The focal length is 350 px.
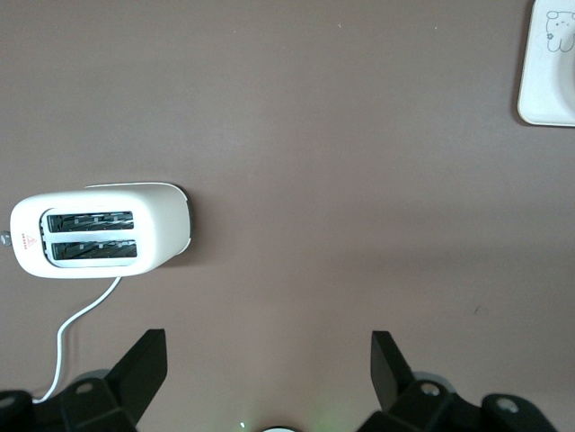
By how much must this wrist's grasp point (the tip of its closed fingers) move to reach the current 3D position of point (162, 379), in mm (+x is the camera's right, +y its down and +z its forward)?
(-45, 7, -14)

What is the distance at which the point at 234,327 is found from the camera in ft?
2.245

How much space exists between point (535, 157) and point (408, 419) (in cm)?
68.0

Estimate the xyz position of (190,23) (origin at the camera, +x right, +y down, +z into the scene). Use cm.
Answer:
(-17.4, -34.2, 60.4)

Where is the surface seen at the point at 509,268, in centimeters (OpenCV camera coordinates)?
(41.0, 9.1, 64.5)

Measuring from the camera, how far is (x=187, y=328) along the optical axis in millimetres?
689

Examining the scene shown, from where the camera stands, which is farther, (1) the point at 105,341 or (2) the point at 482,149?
(1) the point at 105,341

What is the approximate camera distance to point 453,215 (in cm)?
63.5

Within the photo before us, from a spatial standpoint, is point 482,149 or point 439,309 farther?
point 439,309

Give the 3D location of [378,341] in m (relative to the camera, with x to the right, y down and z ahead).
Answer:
(0.038, 0.052, 0.149)

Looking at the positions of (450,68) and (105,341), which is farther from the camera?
(105,341)

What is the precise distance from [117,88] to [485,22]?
0.653 metres

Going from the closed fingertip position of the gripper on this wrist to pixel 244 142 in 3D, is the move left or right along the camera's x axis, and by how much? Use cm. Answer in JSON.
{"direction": "left", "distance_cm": 7.2}

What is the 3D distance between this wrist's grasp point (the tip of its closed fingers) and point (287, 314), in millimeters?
526

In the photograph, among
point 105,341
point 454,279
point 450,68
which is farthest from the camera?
point 105,341

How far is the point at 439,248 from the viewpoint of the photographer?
2.115 feet

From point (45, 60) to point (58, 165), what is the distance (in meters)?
0.186

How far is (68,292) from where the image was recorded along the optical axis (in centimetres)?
68.6

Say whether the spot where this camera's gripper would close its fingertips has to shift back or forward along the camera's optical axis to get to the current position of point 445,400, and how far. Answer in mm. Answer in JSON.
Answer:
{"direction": "back", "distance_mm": 63}

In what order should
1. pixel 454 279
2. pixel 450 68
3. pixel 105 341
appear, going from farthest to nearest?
pixel 105 341 → pixel 454 279 → pixel 450 68

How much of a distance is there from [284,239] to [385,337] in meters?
0.516

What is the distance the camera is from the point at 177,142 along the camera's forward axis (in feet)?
2.085

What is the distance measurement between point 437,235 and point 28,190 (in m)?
0.779

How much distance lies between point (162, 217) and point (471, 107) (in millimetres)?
552

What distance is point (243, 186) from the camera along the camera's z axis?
64.3 cm

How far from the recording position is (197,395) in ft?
2.331

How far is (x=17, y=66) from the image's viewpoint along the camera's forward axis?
2.056 feet
